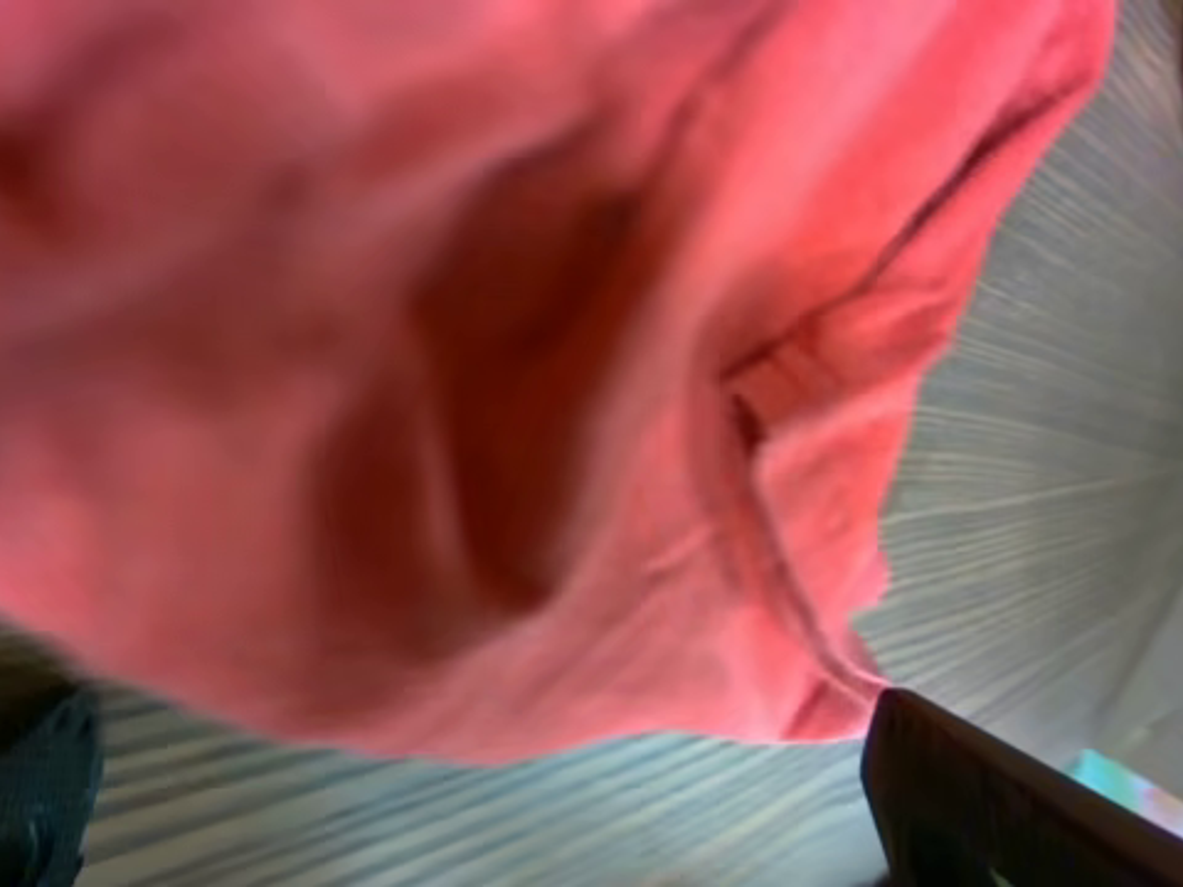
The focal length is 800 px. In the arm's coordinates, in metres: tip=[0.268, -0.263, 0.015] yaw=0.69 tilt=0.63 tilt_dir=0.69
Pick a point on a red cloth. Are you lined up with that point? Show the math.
Red cloth: at (348, 333)
Where the gripper would land, going straight down: (369, 614)
Error right in the image ≈ 0.000 m
Error up in the image ≈ 0.041 m
Image right, in the arm's axes = (cos(yaw), sin(yaw)) = (cos(0.69), sin(0.69)) = (0.771, 0.637)
Image up, in the arm's axes = (-sin(yaw), cos(yaw)) = (-0.637, 0.771)
Move = error right · image right + error up · image up = 0.000 · (0.771, 0.637) + 0.041 · (-0.637, 0.771) = (-0.026, 0.032) m
Target = tip + move = (0.268, -0.263) + (-0.026, 0.032) = (0.242, -0.231) m
Distance to move = √((-0.026)² + 0.032²) = 0.041 m
Lined up (within 0.02 m)? 0.041 ≥ 0.02, so no
